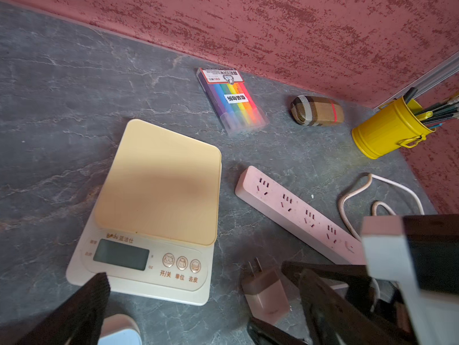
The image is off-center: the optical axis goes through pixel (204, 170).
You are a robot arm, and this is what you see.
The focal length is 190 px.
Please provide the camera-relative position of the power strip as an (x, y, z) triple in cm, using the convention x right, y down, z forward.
(13.6, 6.0, 28.1)
